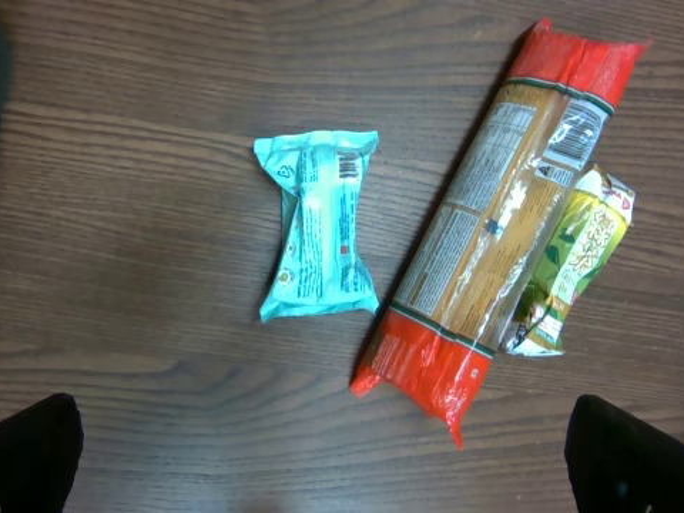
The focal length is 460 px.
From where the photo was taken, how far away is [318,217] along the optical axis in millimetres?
301

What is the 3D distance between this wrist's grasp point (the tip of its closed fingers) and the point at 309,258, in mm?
209

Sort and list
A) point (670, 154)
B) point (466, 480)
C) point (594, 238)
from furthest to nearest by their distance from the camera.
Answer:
point (670, 154)
point (466, 480)
point (594, 238)

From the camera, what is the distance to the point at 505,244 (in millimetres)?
308

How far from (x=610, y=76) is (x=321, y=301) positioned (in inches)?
9.45

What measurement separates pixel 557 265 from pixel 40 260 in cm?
35.0

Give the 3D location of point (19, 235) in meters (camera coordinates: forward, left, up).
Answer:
(0.300, 0.219, 0.014)

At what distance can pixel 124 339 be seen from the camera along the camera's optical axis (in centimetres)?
31.3

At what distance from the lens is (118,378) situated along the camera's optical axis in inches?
12.30

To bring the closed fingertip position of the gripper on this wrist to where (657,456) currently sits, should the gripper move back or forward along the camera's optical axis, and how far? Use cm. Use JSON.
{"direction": "back", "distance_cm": 2.2}

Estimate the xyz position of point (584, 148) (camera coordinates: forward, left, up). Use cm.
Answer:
(31.1, -15.9, 7.0)

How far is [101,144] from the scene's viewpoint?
0.309m

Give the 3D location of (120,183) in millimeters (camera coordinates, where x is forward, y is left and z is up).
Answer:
(311, 153, 51)

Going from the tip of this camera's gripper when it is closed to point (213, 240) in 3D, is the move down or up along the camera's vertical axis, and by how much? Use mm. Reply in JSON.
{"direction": "up", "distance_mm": 46}

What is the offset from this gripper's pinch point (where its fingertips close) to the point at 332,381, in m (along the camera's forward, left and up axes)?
(0.244, 0.001, -0.057)

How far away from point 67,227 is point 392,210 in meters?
0.228

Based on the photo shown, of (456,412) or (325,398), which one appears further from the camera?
(325,398)

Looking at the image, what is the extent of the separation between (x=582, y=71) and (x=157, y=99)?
28.7 cm

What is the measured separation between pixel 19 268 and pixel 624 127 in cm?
46.3

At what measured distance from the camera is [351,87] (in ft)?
1.112

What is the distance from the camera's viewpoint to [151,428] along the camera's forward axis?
12.47 inches

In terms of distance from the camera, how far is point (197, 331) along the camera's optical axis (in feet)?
1.054

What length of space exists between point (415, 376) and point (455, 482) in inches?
4.60

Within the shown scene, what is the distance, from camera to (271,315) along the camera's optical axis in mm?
307

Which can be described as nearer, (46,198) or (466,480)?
(46,198)

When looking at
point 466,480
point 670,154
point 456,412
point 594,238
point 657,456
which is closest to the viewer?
point 657,456

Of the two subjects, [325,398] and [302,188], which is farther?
[325,398]
